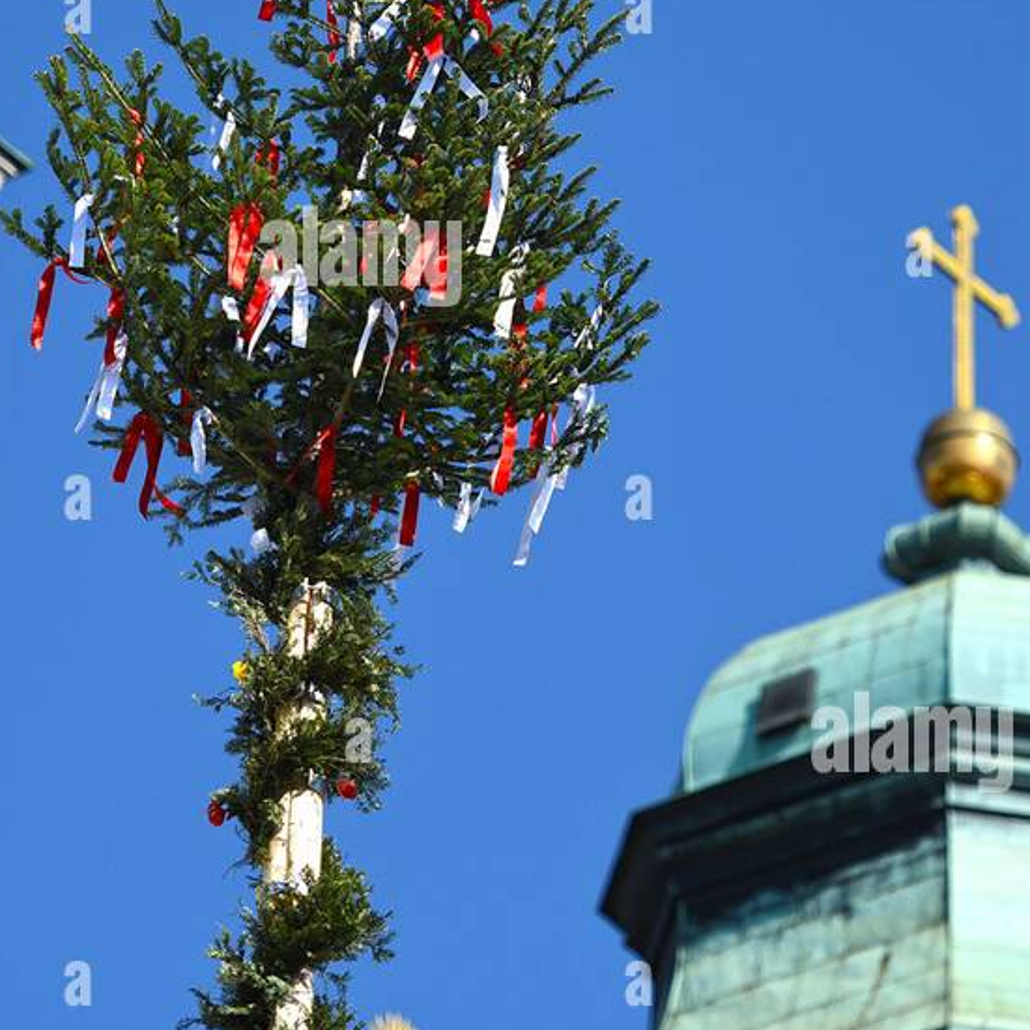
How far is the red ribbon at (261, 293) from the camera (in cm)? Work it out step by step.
Opposite edges: (278, 256), (249, 347)
Physical size ≈ 37.4 cm
Size in the image = √((278 - 249)² + (347 - 256)²) = 96 px
Focal length ≈ 6940 px
Depth = focal length × physical size / size in the image = 6940 × 37.4 / 96 = 2703.7 cm
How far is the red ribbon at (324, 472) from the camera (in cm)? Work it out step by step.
Opposite edges: (327, 425), (324, 509)
Physical size ≈ 32.8 cm
Size in the image = √((327 - 324)² + (509 - 425)²) = 84 px
Depth = focal length × physical size / size in the image = 6940 × 32.8 / 84 = 2709.9 cm
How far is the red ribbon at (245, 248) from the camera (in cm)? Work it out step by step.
Opposite edges: (250, 202), (236, 293)
Physical size ≈ 36.0 cm
Size in the image = √((250 - 236)² + (293 - 202)²) = 92 px
Depth = focal length × physical size / size in the image = 6940 × 36.0 / 92 = 2715.7 cm
